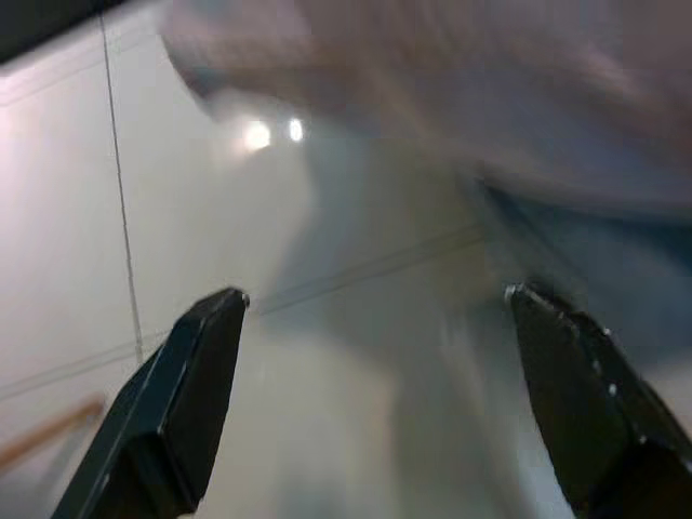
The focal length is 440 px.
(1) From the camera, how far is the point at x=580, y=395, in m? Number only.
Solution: 0.078
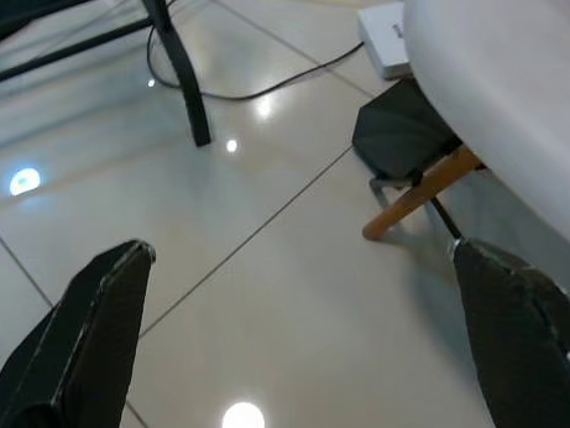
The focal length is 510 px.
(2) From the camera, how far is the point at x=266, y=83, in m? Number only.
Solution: 0.907
